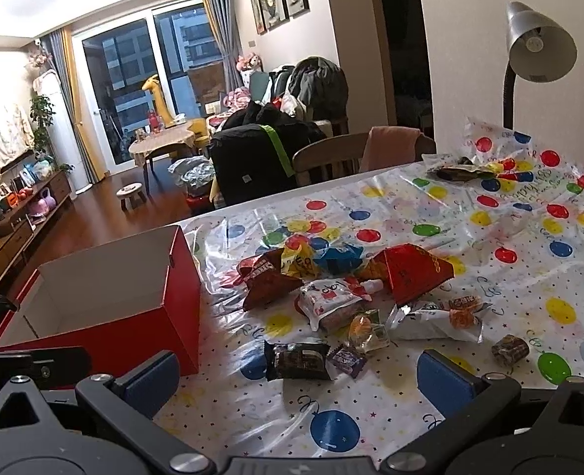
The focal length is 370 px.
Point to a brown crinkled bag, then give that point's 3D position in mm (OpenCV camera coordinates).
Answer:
[265,281], at (-36, 60, 500)

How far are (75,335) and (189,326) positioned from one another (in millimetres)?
145

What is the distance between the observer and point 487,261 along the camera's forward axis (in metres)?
0.50

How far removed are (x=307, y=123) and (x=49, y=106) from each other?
12.159 ft

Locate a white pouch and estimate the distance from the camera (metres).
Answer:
[328,304], 0.441 metres

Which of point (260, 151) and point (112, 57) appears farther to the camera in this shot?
point (112, 57)

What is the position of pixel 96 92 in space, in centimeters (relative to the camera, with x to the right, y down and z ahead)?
(-267.9, -204.7, 433.4)

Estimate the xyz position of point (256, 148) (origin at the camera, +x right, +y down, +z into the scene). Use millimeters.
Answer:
(-203, -517, 2101)

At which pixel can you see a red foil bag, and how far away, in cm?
[416,272], 44.1 cm

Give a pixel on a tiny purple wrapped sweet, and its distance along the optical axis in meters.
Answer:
(346, 359), 0.386 meters

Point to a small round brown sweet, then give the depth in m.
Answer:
[510,348], 0.327 m

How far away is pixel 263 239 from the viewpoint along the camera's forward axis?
68.5 cm

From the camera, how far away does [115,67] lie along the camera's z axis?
14.022 ft

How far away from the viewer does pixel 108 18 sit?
153.72 inches

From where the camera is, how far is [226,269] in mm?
613

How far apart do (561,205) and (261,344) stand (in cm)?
60.5

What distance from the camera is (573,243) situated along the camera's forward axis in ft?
1.58

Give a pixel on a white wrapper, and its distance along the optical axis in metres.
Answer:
[430,324], 0.377 metres

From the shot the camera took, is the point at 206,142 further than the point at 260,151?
Yes

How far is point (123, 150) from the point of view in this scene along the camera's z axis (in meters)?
4.73

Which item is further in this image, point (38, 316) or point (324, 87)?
point (324, 87)

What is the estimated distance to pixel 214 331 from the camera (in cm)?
48.1

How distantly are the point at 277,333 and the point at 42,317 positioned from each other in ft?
1.30
